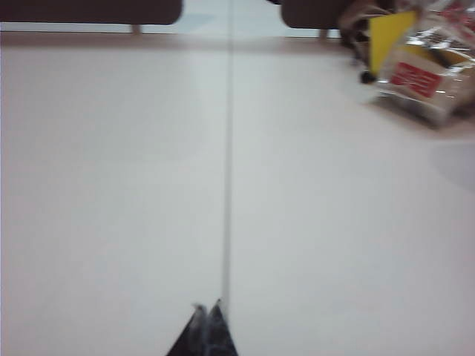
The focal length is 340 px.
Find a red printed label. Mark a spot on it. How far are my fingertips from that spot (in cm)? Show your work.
Where the fingertips would meet: pixel (210, 308), depth: about 9.6 cm
Red printed label: pixel (418, 79), depth: about 42.6 cm
Forward = object depth - fingertip depth = 42.6 - 9.6 = 33.0 cm
Right of the fingertips: about 23.1 cm
Down from the fingertips: about -15.9 cm
Distance = sqrt(forward^2 + right^2 + down^2) = sqrt(33.0^2 + 23.1^2 + (-15.9)^2) = 43.3 cm
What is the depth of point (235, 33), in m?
0.748
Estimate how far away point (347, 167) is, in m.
0.354
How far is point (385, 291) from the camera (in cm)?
23.5
